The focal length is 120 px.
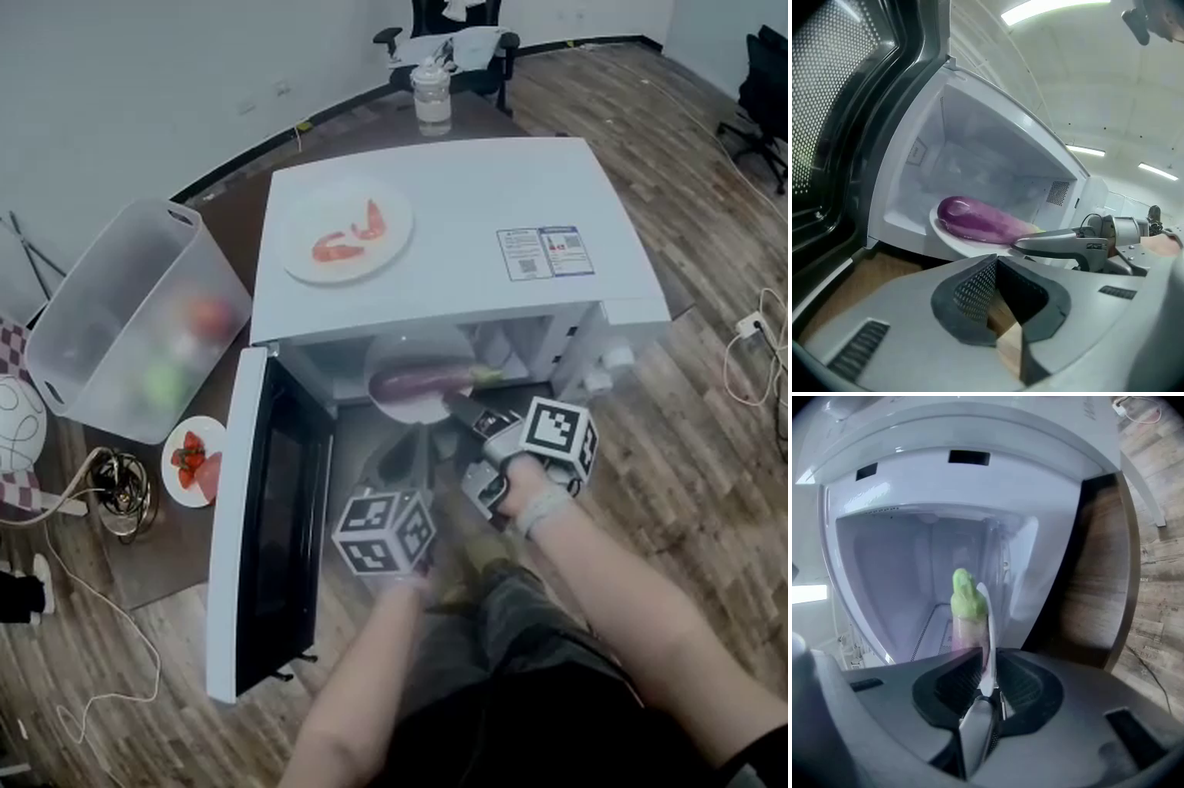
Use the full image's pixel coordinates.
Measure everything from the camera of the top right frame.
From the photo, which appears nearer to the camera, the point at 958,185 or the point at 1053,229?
the point at 1053,229

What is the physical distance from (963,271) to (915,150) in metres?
0.234

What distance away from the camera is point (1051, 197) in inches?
9.55

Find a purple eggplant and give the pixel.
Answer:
[976, 217]

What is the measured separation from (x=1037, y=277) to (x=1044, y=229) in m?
0.198

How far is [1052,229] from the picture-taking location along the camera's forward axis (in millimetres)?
215

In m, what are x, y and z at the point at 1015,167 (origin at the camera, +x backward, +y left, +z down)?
(-0.346, -0.086, -0.090)

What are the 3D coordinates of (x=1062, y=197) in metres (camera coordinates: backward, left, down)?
(-0.216, -0.158, 0.004)

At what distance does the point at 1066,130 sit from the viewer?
2.913 m

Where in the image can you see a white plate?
(935,223)

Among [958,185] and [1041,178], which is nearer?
[1041,178]

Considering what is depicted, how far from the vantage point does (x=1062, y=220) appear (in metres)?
0.201

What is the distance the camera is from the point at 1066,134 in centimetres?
304.5

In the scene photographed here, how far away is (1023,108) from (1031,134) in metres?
0.039

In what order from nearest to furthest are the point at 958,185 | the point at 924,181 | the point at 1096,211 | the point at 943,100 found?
1. the point at 943,100
2. the point at 1096,211
3. the point at 924,181
4. the point at 958,185

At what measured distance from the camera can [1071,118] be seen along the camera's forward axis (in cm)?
241.7

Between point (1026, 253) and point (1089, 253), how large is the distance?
7.2cm

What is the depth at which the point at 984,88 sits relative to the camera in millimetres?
113

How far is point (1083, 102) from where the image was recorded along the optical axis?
176.5cm
